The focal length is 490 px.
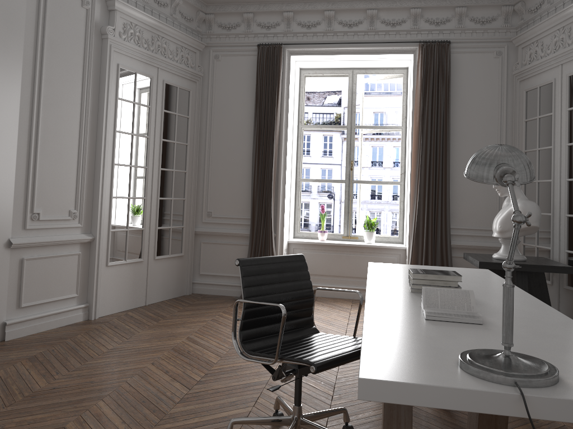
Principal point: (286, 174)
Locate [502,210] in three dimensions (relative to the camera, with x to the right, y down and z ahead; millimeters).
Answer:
(2005, 334, 4598)

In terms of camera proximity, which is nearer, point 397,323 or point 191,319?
point 397,323

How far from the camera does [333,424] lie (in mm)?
2716

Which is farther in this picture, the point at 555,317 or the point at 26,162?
the point at 26,162

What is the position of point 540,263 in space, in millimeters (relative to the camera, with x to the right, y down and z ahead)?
(2211, 777, 4310)

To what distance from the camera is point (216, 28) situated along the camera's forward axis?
6.31m

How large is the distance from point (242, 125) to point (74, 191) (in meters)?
2.29

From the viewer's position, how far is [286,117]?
6.10 m

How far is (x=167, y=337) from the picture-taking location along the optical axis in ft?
13.9

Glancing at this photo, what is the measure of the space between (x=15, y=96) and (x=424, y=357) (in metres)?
3.81

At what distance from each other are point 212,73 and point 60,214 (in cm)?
272

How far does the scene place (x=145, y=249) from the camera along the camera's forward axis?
5386 millimetres

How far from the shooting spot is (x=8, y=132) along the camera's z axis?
3.96 meters

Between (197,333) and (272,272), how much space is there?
2.16 m

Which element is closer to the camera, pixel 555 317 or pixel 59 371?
pixel 555 317

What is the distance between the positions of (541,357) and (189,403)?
2060 mm

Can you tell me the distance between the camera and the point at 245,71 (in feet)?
20.5

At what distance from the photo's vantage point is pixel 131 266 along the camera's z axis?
17.0 ft

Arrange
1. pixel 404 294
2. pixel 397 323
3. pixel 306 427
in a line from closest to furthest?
pixel 397 323 < pixel 306 427 < pixel 404 294

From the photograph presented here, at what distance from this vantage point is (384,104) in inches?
371

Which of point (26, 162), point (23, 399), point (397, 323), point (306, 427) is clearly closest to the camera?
point (397, 323)

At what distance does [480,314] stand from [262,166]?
421cm

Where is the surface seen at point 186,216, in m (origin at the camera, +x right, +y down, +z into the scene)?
(-1.22, 0.51, 6.02)
